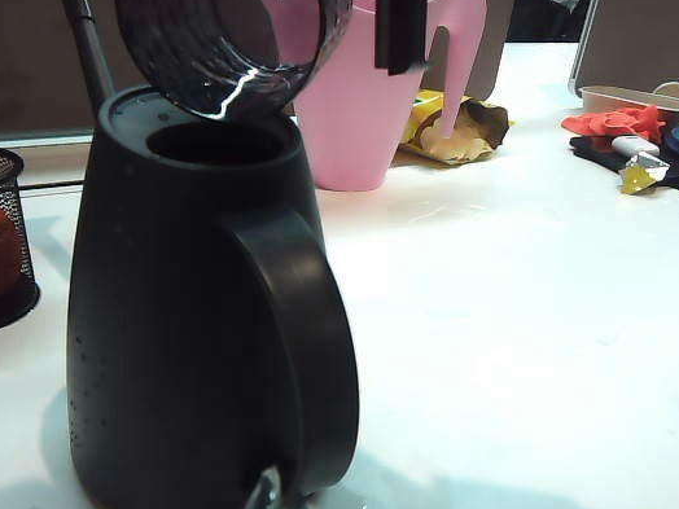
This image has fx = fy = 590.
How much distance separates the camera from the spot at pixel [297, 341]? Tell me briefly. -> Approximately 18.4 cm.
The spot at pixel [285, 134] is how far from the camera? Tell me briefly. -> Its depth is about 24.6 cm.
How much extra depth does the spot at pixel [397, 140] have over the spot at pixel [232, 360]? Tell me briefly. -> 43.6 cm behind.
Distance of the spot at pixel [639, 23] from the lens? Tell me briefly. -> Maybe 104.4 cm.
